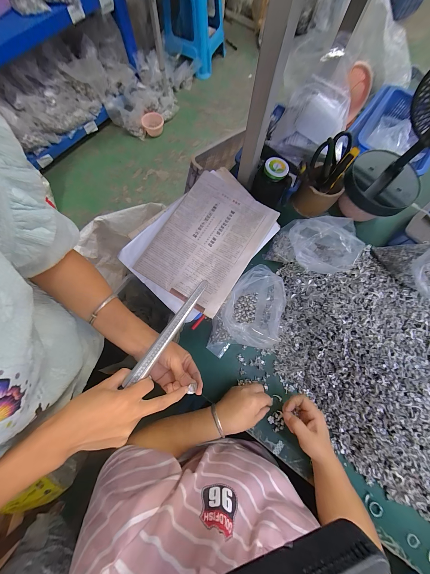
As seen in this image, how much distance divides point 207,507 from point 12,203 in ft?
1.400

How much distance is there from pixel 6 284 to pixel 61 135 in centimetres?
184.4

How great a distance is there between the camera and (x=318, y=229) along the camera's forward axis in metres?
0.436

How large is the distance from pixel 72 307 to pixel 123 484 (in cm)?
26.1

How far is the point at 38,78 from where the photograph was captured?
1.362 meters

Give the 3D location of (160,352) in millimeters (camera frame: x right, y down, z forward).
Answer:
(-76, 90, 302)

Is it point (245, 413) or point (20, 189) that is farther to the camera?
point (245, 413)

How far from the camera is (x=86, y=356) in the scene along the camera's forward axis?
420 millimetres

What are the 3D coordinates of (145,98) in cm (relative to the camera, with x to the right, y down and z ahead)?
(-49.1, -132.4, 152.8)

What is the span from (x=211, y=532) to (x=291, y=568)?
212 mm

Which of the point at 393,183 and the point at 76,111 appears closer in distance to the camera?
the point at 393,183

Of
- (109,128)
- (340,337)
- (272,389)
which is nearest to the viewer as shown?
(340,337)

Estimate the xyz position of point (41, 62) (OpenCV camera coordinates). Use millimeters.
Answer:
(-1075, -1385, 1344)

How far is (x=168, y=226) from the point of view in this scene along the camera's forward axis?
47.0cm

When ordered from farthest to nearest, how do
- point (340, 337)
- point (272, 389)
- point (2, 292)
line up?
point (272, 389) → point (340, 337) → point (2, 292)

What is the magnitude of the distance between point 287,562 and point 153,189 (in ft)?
5.460

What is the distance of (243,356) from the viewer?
500 mm

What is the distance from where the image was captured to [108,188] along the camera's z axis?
5.060 ft

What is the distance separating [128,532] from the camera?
232mm

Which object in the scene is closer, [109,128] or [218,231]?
[218,231]

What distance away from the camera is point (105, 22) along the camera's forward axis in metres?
1.422

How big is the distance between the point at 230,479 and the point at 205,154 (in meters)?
1.008

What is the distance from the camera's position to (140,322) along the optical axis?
356 millimetres
